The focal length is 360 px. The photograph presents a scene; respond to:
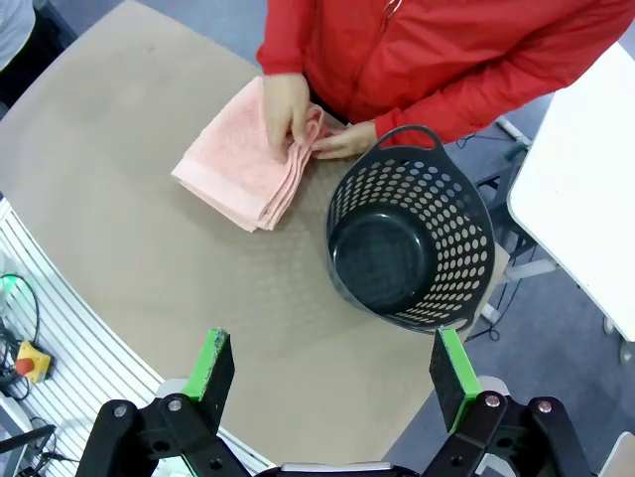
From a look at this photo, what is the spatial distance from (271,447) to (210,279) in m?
0.321

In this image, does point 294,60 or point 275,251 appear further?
point 275,251

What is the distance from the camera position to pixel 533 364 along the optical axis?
155.4cm

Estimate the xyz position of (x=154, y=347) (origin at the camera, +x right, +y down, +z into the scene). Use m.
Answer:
(-0.296, 0.183, 0.581)

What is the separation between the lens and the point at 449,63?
1.507 ft

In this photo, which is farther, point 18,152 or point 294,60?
point 18,152

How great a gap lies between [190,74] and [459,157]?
4.870 ft

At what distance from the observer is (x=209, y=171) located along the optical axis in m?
0.598

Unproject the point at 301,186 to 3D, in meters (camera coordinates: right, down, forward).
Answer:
(-0.034, -0.111, 0.669)

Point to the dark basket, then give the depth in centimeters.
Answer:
[409,241], 66.3 centimeters

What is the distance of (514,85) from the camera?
0.443 m

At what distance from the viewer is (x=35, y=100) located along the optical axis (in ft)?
2.148

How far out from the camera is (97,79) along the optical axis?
2.228 feet

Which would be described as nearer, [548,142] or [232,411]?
[232,411]

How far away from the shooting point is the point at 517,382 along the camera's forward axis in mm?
1528

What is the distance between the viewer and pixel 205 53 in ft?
2.350

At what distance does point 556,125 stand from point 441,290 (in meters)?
0.632

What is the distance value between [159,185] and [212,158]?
0.135 metres
